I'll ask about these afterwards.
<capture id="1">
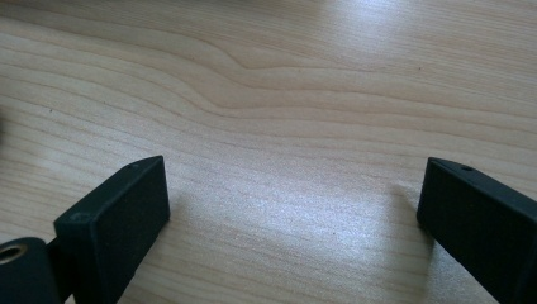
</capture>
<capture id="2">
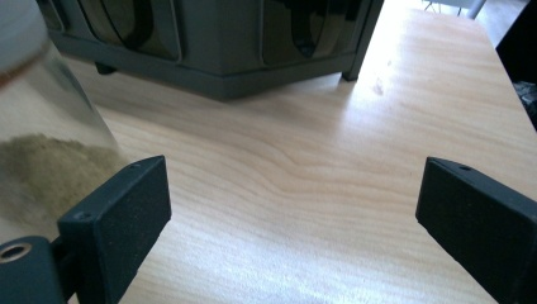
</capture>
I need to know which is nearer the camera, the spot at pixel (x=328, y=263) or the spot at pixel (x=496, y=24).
The spot at pixel (x=328, y=263)

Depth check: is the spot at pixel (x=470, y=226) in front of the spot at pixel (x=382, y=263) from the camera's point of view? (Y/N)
Y

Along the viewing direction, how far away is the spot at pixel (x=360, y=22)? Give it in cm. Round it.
21cm

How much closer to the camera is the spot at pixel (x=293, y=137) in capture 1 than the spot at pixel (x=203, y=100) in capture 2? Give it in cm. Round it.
9cm

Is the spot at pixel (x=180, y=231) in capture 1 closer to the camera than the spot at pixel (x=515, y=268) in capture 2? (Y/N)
N

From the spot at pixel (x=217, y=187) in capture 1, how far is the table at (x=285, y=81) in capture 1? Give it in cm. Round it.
7cm

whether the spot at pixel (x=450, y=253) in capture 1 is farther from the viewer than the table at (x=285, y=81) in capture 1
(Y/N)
N

